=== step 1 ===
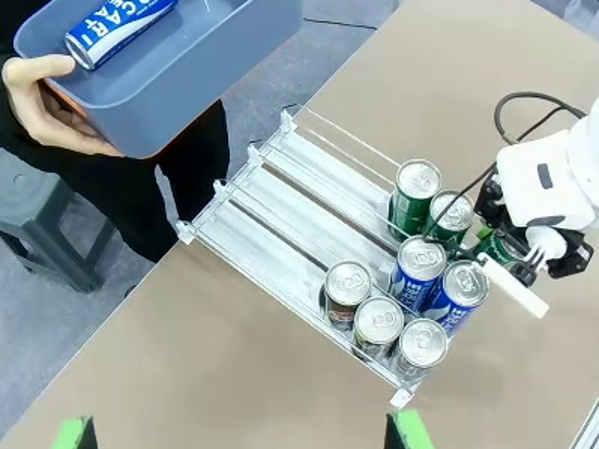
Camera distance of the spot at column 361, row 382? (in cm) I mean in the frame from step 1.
65.1 centimetres

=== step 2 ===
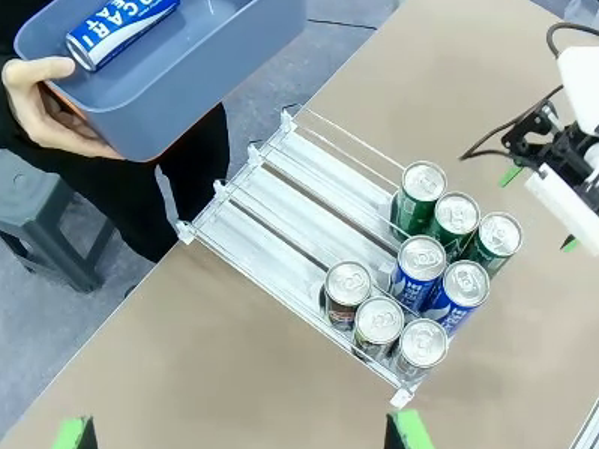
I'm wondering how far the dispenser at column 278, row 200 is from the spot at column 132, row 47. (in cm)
29.4 centimetres

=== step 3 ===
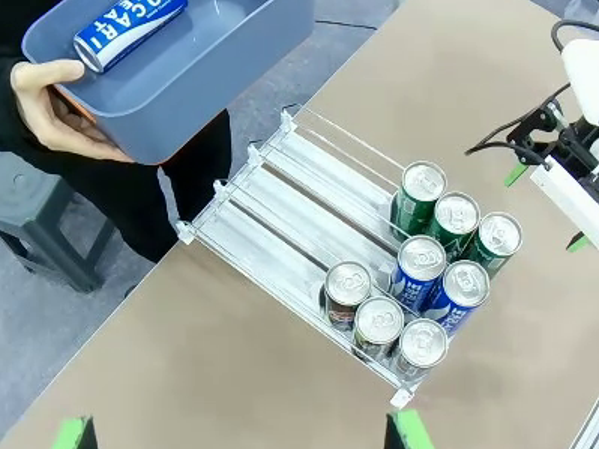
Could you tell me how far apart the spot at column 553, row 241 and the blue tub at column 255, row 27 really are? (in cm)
50.5 centimetres

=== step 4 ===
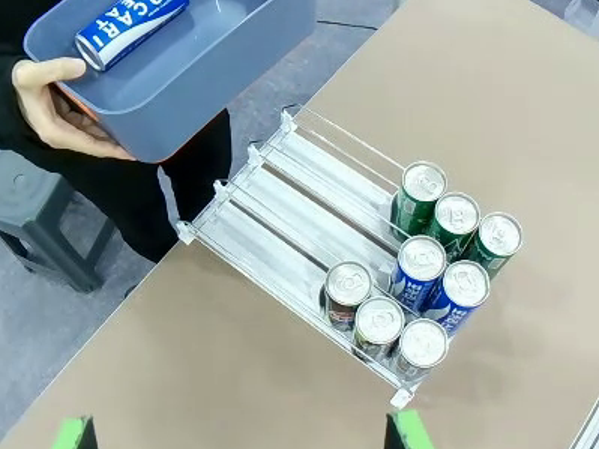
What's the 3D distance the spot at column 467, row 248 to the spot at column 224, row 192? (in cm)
34.7 centimetres

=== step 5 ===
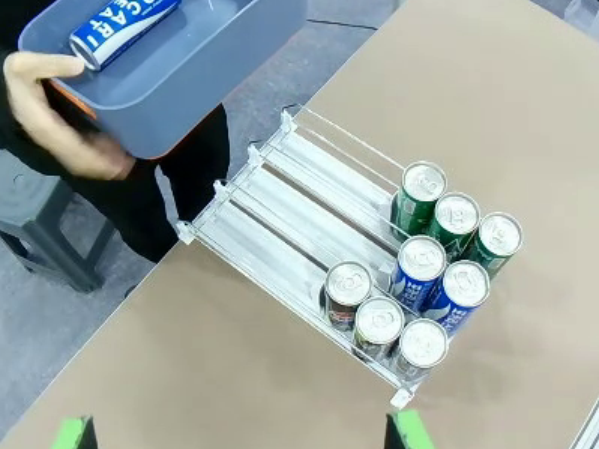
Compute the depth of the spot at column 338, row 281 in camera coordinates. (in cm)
57.9 centimetres

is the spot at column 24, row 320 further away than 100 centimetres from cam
Yes

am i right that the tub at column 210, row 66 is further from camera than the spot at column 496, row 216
No

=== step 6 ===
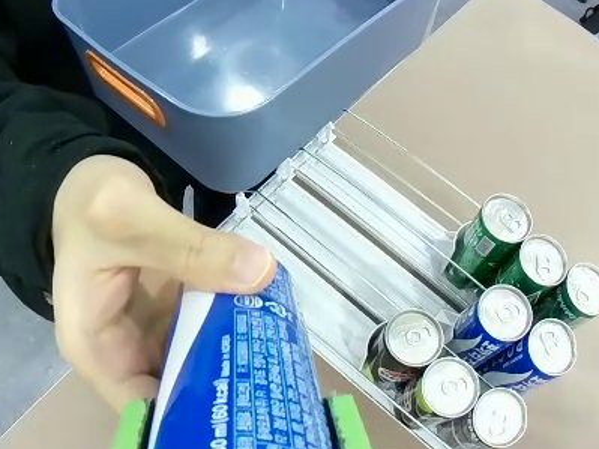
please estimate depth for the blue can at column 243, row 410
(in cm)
11.2 centimetres

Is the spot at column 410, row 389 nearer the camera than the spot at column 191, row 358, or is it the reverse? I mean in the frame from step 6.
The spot at column 191, row 358

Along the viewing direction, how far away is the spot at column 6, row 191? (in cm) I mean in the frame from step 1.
134.8 centimetres

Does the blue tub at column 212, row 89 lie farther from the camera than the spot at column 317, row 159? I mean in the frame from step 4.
No

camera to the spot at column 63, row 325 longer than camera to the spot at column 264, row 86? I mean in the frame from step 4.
No

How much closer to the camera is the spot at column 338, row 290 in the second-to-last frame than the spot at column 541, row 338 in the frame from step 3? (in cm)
8.8 centimetres

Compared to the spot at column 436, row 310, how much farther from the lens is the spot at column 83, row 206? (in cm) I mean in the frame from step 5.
110.2 centimetres

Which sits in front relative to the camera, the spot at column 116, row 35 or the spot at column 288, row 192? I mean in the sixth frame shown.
The spot at column 116, row 35

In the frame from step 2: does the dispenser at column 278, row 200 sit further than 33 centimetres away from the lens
Yes

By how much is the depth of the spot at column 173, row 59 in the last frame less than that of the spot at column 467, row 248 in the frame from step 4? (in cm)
18.3 centimetres

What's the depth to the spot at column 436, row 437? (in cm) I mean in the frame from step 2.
61.7 centimetres

